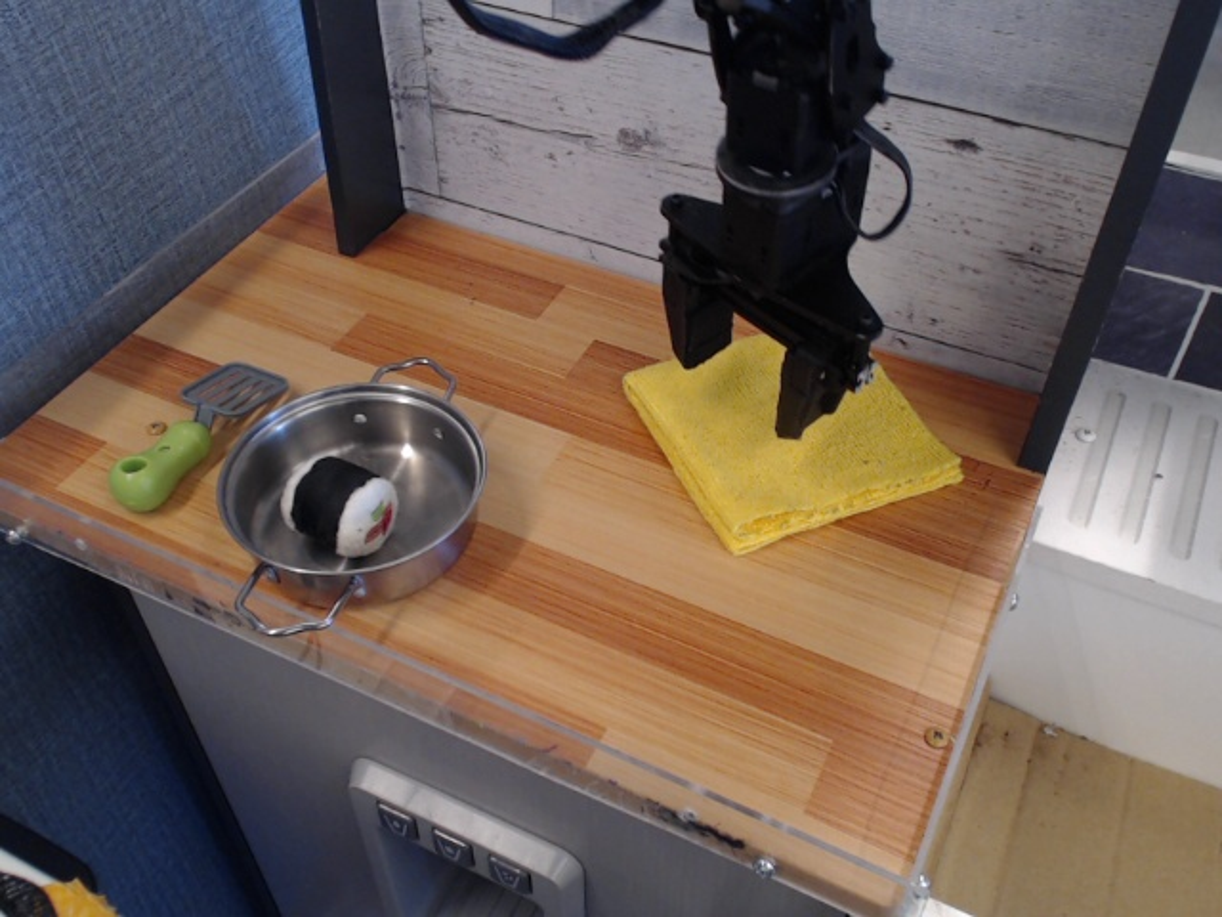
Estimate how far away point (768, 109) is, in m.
0.356
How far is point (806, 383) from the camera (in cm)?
41.4
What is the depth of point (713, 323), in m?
0.467
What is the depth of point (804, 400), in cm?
42.1
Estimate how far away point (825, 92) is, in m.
0.357
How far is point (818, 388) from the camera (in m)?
0.413
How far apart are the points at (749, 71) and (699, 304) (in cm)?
11.5
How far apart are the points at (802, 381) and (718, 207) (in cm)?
7.5
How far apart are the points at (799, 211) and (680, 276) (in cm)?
6.6
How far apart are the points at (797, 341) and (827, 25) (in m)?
0.122
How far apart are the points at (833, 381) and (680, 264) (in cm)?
7.3
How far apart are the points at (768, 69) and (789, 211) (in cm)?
4.7
